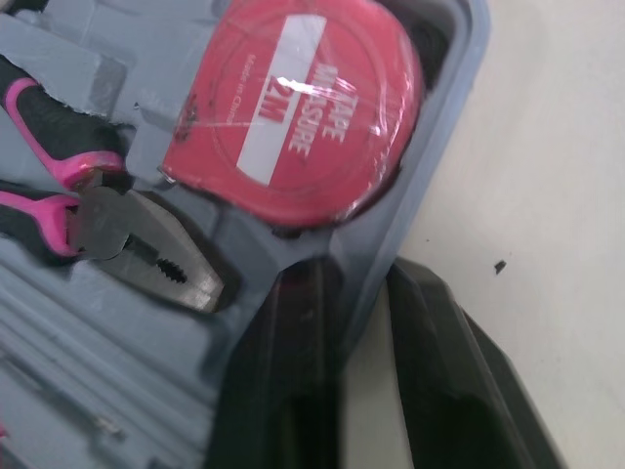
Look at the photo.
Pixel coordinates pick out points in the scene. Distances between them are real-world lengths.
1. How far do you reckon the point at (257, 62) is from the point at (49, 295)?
3.8in
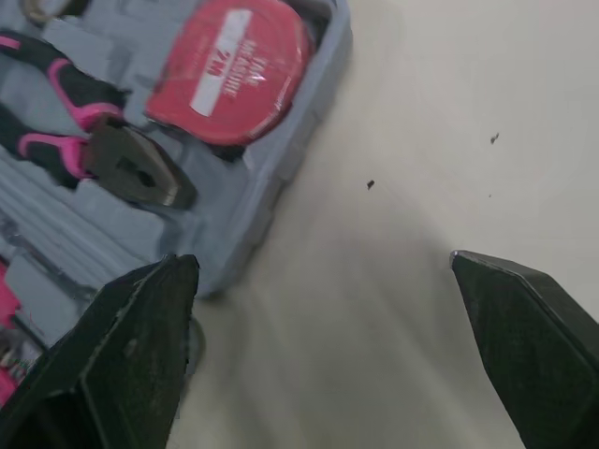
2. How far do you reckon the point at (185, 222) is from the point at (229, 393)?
2.7in
